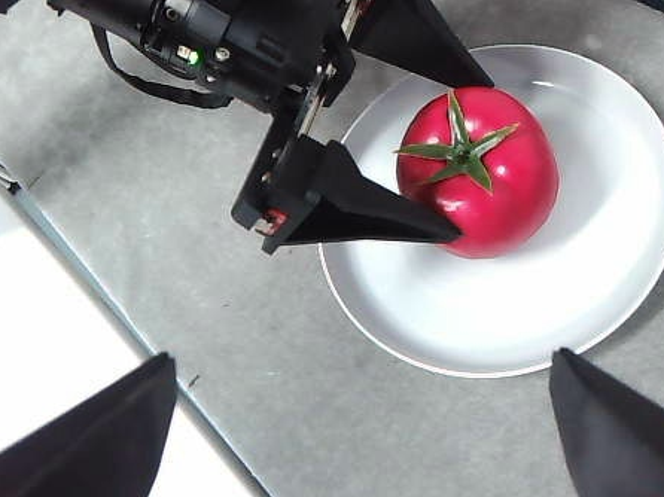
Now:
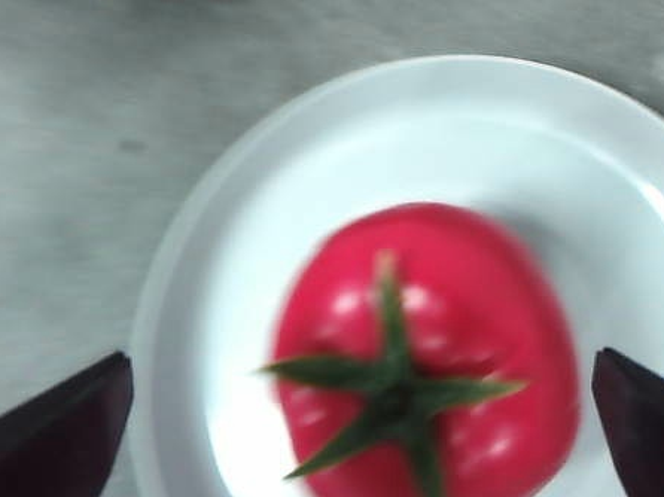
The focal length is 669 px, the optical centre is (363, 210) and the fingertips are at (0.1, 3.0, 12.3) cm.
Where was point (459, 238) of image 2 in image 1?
[490, 95]
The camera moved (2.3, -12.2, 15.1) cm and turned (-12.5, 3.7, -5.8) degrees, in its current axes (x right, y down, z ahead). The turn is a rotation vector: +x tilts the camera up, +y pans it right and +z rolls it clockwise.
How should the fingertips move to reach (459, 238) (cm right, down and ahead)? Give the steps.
In image 1: (490, 95)
Lens distortion: small
With the camera's turn undone = (490, 95) rotated by (12.5, -3.7, 5.8) degrees = (471, -49)
Shift in y = -49 − 238 = -287 px
Pixels from centre = -49 − 210 = -259 px
Depth = (focal length × move down − pixels from centre × move ahead) / shift = (669 × (-12.2) − (-259) × 15.1) / (-287) = (-8161.8 − (-3910.9)) / (-287) = -4250.9 / (-287) = 14.8 cm
Right of the camera = (x − centre x) × depth / focal length = (459 − 363) × 14.8 / 669 = 2.1 cm
Down from the camera = (y − centre y) × depth / focal length = (238 − 210) × 14.8 / 669 = 0.6 cm
From the fingertips = (right, down, depth) − fingertips = (2.1, 0.6, 14.8) − (0.1, 3.0, 12.3) = (2.0, -2.4, 2.5) cm
Is that point where the fingertips would close? no
